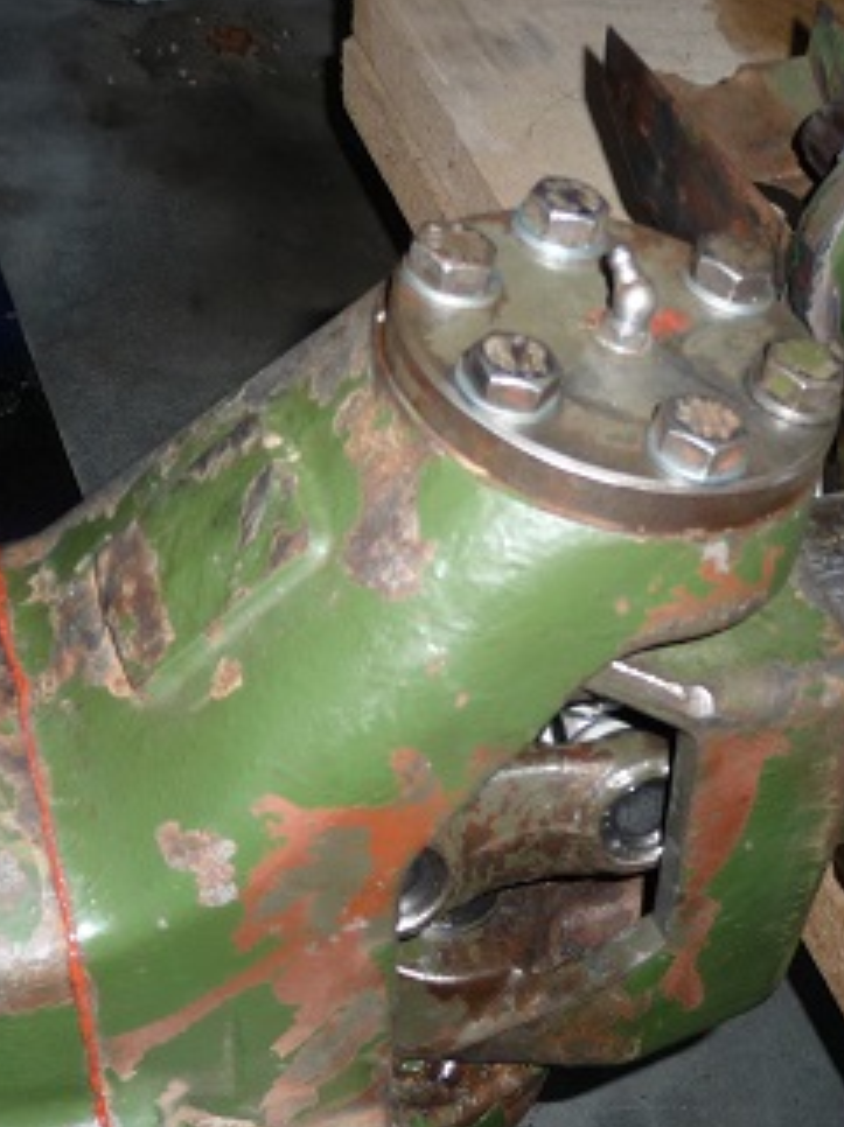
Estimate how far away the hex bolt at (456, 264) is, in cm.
38.4
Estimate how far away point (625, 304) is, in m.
0.38
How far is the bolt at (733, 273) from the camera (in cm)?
41.5
